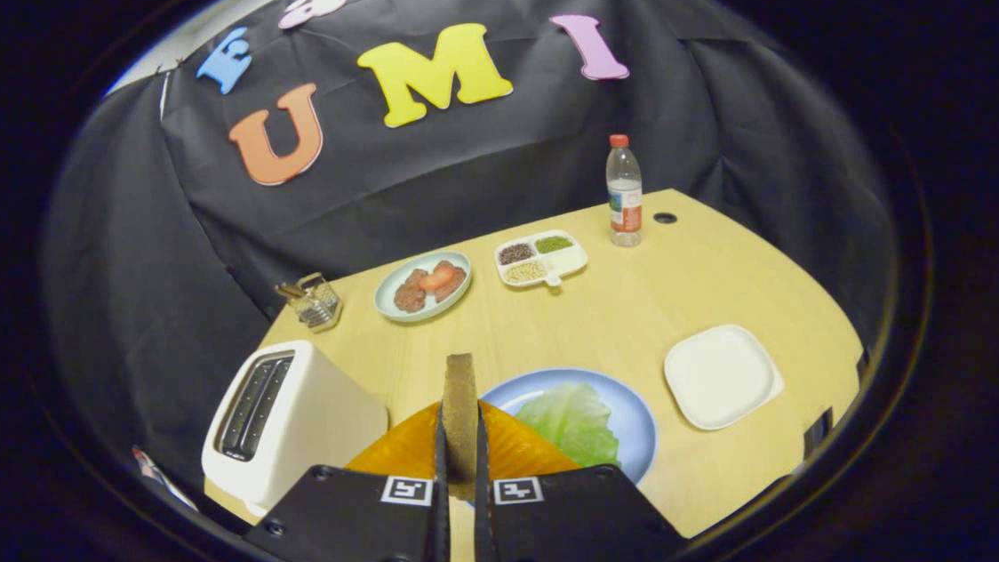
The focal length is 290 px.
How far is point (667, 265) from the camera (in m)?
0.419
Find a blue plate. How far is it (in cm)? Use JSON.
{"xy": [630, 416], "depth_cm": 21.2}
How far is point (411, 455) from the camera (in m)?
0.085
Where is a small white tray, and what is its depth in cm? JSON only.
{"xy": [563, 260], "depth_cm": 49.7}
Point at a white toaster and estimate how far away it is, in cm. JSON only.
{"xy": [299, 419], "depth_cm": 16.7}
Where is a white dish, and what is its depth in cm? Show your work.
Pixel: (425, 263)
Endpoints: (378, 310), (471, 263)
Size in the image = √((471 − 378)² + (310 − 263)²) = 104 px
Actual size ≈ 20.9 cm
Depth = focal length × actual size ÷ size in the image = 290 × 20.9 ÷ 104 = 58.3 cm
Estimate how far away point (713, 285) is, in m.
0.338
